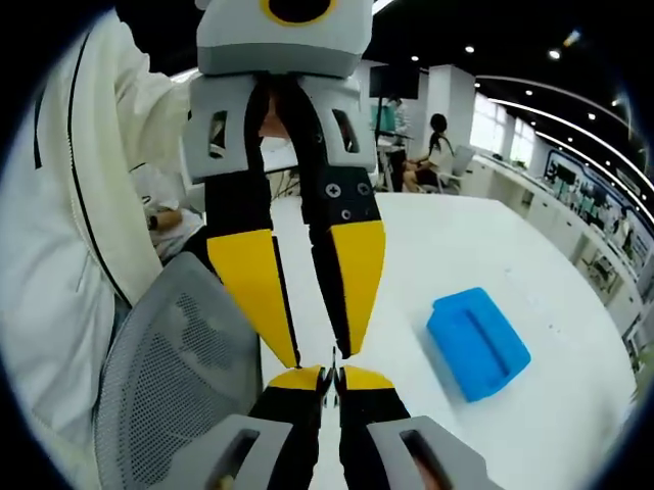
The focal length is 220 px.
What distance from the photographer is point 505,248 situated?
0.51 metres

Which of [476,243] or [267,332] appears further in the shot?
[476,243]

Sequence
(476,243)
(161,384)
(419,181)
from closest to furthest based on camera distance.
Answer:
1. (161,384)
2. (476,243)
3. (419,181)

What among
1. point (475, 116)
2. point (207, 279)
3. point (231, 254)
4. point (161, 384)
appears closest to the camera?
point (231, 254)

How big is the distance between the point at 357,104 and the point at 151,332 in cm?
24.0

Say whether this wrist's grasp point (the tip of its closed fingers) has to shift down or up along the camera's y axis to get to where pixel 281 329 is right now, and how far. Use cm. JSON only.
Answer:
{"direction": "up", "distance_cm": 3.5}

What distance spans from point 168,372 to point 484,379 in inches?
15.85

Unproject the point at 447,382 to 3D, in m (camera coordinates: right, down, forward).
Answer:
(0.165, 0.168, 0.235)

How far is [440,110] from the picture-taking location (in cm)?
275.5

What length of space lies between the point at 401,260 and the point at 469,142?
4.51 metres

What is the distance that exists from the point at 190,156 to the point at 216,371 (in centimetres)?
23.3

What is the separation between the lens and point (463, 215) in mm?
653

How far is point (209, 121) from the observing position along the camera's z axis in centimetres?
6.1

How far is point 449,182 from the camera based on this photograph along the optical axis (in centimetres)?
179.1

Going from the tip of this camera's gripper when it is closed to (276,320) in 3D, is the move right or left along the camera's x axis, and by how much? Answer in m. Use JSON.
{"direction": "left", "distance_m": 0.024}

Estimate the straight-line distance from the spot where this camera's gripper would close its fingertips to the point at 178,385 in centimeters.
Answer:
16.4

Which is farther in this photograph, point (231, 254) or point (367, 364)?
point (367, 364)

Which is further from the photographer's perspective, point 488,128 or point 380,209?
point 488,128

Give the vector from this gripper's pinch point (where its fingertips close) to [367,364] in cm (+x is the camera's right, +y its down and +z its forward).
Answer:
(4.8, 7.7, 14.0)

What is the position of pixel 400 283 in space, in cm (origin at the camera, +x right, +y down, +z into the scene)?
(13.3, 4.0, 38.9)

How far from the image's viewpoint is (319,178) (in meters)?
0.08

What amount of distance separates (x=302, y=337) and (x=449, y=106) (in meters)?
4.16

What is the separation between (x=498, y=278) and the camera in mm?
403

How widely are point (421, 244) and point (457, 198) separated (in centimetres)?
50.7

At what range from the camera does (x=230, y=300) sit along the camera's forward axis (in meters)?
0.28

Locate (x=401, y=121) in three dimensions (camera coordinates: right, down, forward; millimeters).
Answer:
(747, -1457, 1809)

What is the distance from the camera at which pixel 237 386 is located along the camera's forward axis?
0.22m
